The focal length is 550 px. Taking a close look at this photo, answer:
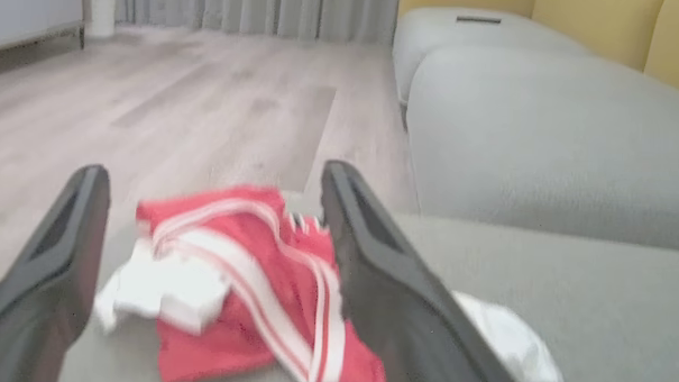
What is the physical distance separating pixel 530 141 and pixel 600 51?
4.251 ft

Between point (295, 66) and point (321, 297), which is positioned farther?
point (295, 66)

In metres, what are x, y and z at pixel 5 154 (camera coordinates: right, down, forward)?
(-0.990, -0.100, 1.472)

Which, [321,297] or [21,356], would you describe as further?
[321,297]

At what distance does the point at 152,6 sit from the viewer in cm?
391.4

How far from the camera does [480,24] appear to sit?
6.983ft

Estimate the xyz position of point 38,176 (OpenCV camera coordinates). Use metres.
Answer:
(-0.818, -0.031, 1.380)

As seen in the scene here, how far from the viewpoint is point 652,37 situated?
5.760ft

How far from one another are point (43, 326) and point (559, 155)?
0.86 meters

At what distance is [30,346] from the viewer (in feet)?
0.21

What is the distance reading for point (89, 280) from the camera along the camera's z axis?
0.08 meters

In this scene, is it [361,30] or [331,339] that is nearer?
[331,339]

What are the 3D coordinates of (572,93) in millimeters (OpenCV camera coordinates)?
(445, -194, 1174)

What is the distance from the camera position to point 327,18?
12.770 ft

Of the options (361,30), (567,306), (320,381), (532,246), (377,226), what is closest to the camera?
(377,226)

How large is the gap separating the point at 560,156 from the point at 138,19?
3835mm

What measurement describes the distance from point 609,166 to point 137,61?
2.49 meters

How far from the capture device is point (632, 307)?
0.46 metres

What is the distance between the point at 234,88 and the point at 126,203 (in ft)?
4.12

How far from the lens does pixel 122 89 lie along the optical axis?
224.0 centimetres

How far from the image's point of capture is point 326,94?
2486mm

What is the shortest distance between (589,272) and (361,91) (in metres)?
2.15

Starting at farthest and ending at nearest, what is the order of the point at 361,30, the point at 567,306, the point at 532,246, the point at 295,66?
the point at 361,30
the point at 295,66
the point at 532,246
the point at 567,306
